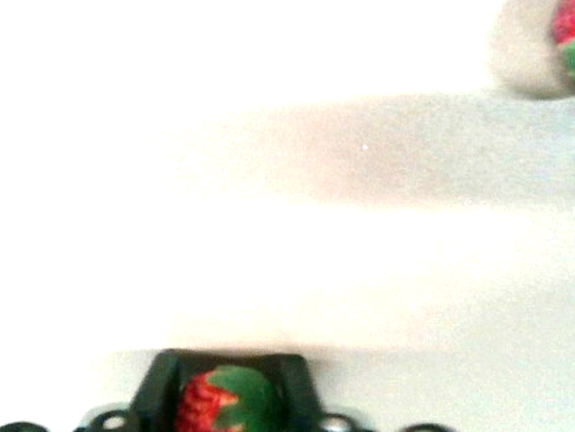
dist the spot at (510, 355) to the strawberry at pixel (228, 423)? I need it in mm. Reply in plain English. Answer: ~83 mm
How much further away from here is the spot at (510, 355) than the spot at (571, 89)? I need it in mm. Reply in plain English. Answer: Around 23 mm, I think.
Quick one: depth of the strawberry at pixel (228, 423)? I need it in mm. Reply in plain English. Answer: Roughly 134 mm from the viewpoint.
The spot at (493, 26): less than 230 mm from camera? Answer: yes
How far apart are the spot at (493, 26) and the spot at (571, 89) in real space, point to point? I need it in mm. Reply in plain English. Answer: About 25 mm.
